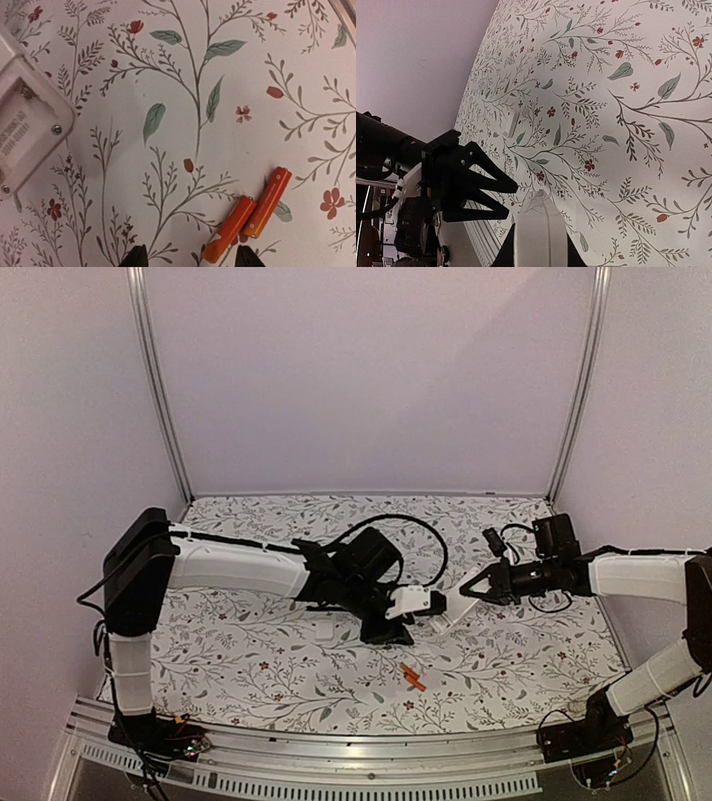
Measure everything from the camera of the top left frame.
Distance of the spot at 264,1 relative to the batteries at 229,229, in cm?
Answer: 16.0cm
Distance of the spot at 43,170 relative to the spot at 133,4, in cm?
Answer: 14.3cm
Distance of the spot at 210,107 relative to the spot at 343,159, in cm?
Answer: 9.3cm
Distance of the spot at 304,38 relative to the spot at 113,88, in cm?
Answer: 13.8cm
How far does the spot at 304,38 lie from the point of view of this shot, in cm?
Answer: 14.2cm
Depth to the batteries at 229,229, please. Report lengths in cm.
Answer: 12.0cm
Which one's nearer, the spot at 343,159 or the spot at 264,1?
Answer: the spot at 343,159
